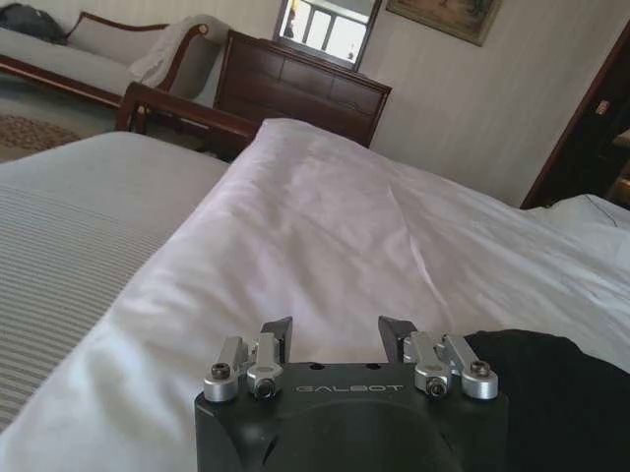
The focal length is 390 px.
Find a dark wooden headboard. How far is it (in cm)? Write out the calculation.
Location: (270, 81)
Endpoints: (223, 68), (378, 120)
Apparent size = sqrt((378 - 223)**2 + (120 - 68)**2) = 163 px
Real size ~ 112.3 cm
Depth = focal length * real size / apparent size = 390 * 112.3 / 163 = 268.7 cm
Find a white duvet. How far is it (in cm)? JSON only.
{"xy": [331, 235], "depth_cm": 55.7}
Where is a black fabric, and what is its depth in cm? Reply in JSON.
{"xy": [569, 397], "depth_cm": 34.1}
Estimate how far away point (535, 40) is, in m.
2.961
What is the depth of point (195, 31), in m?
2.302
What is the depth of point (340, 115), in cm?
274.2
